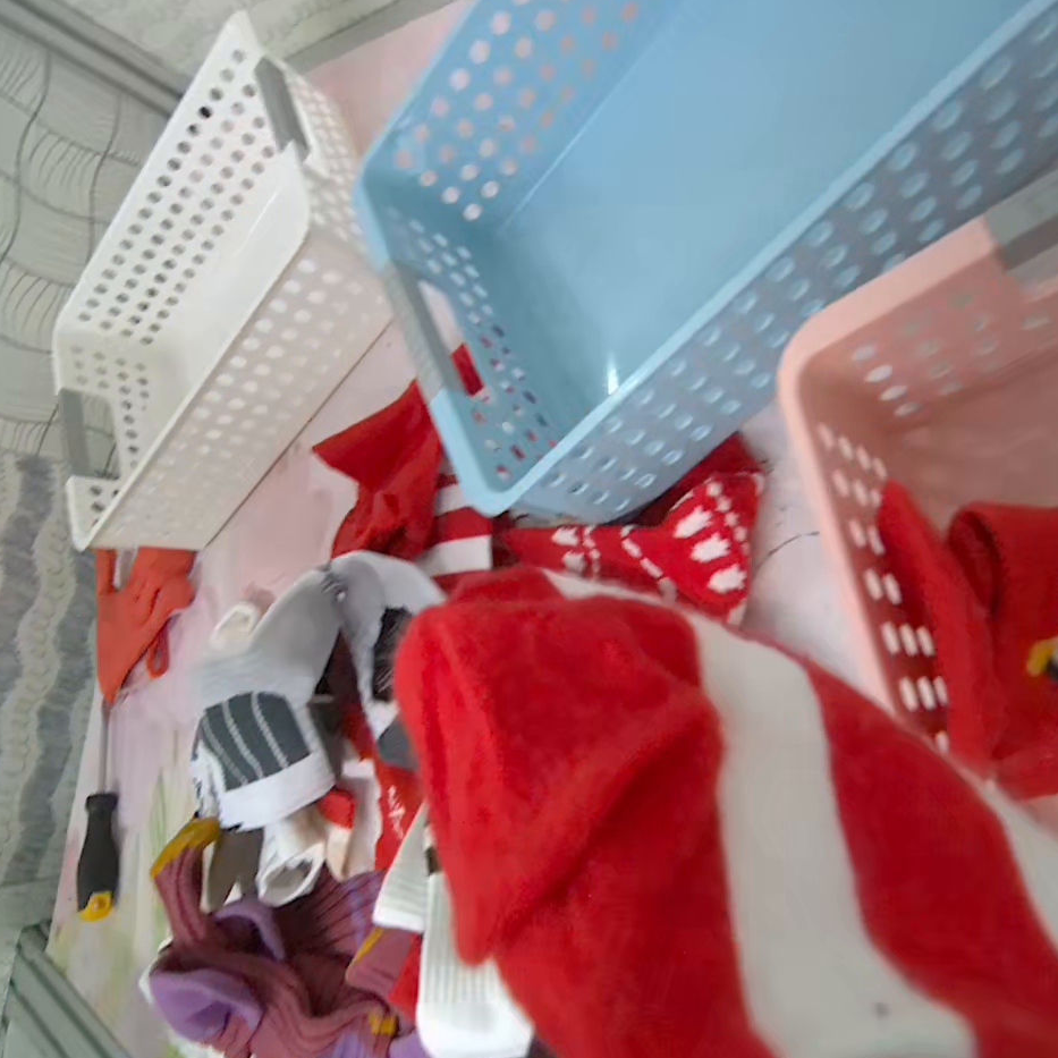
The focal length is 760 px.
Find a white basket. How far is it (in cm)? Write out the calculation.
Position in the image: (235, 371)
Edge pixels: (87, 547), (338, 118)
Size in pixels = sqrt((338 - 87)^2 + (547 - 118)^2) = 497 px
Real size: about 31.3 cm
Depth = focal length * real size / size in pixels = 760 * 31.3 / 497 = 47.9 cm
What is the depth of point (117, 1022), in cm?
56.7
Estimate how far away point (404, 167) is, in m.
0.380
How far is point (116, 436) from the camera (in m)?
0.587
